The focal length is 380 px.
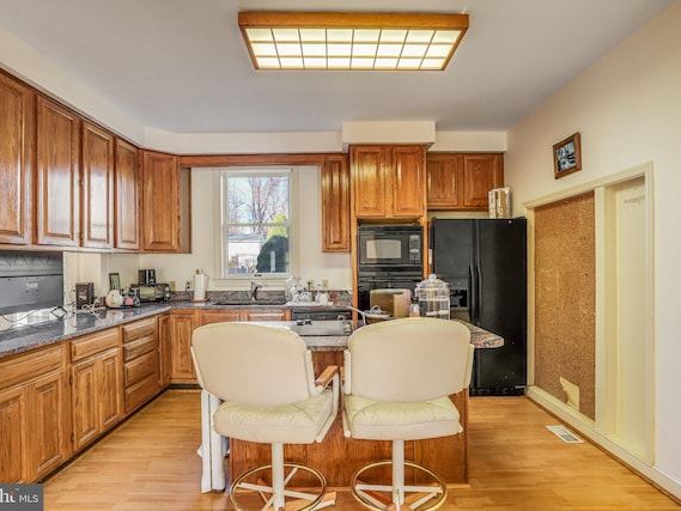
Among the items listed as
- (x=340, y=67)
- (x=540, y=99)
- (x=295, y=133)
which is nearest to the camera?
(x=340, y=67)

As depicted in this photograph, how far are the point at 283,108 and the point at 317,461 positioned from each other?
2871 millimetres

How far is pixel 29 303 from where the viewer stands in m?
2.81

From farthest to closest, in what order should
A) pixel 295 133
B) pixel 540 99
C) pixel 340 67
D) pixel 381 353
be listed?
1. pixel 295 133
2. pixel 540 99
3. pixel 340 67
4. pixel 381 353

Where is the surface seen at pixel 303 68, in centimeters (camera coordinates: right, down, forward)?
(-26, -132, 267)

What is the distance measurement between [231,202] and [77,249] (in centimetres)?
181

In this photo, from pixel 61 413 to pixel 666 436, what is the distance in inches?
144

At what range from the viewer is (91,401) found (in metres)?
2.70

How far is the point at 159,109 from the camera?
3.49m

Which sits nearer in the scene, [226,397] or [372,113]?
[226,397]

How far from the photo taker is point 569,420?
121 inches

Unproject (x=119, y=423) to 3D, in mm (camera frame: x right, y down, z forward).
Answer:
(-1800, 1362, 3085)

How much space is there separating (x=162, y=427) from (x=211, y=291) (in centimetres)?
171

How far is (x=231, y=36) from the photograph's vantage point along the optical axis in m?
2.34

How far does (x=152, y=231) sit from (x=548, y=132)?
4027mm

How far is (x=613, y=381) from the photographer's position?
2760mm

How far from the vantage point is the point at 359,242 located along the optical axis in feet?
12.6

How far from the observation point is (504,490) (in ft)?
7.26

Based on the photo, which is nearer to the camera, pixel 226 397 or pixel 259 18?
pixel 226 397

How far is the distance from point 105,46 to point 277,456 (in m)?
2.68

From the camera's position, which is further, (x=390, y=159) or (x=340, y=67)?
(x=390, y=159)

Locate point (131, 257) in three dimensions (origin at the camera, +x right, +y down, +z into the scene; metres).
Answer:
(-2.38, 0.03, 4.30)

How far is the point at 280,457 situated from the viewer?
1.79 meters
